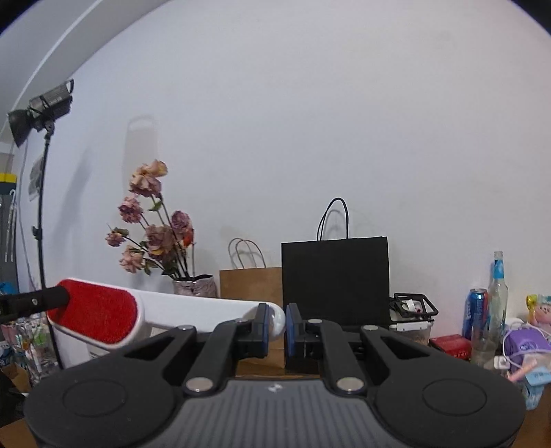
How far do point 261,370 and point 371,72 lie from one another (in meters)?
0.910

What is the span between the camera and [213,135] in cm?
77.1

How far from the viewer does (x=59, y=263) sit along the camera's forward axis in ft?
3.750

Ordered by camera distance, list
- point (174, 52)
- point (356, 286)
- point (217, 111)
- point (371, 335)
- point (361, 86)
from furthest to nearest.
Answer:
point (174, 52) > point (217, 111) > point (361, 86) > point (356, 286) > point (371, 335)

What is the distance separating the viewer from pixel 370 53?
599 millimetres

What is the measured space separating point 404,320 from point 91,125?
1.645 metres

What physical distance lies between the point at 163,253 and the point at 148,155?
1.635ft

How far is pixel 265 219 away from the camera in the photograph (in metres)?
0.726

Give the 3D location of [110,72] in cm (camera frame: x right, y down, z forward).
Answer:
(-97.2, -103.0, 98.5)

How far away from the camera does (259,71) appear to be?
2.341 ft

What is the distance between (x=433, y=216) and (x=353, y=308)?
329 mm

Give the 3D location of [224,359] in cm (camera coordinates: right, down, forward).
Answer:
(-1.6, 3.3, 7.1)

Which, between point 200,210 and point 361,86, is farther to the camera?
point 200,210

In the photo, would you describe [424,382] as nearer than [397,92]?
Yes

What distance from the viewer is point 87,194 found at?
1.010 metres

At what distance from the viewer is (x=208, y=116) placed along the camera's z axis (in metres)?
0.776

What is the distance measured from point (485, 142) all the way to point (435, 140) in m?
0.175

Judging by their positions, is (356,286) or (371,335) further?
(356,286)

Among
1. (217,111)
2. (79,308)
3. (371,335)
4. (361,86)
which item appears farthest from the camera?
(217,111)

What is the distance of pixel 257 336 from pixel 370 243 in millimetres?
491

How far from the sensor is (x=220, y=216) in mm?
770

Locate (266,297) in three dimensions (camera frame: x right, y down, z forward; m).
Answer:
(-0.027, 0.127, 0.661)

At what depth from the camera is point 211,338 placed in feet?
0.279
